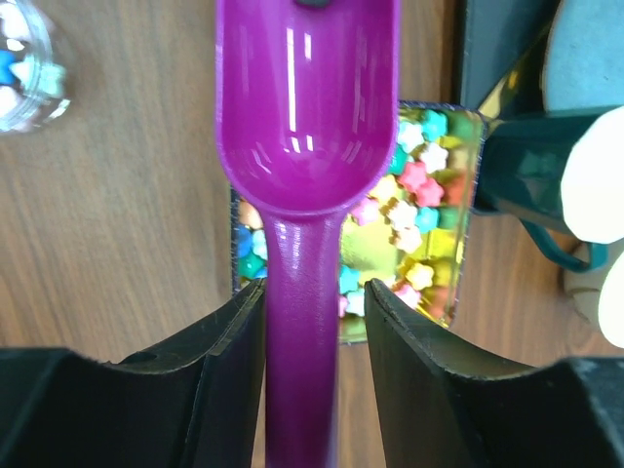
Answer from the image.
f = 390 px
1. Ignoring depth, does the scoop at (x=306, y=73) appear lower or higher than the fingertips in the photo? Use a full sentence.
In the photo, the scoop at (x=306, y=73) appears higher than the fingertips.
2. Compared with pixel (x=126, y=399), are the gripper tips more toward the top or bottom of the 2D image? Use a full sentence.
The gripper tips are nearer the top of the 2D image than pixel (x=126, y=399).
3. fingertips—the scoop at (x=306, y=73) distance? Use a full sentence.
The gap between the jaw tips and the scoop at (x=306, y=73) is about 78 mm.
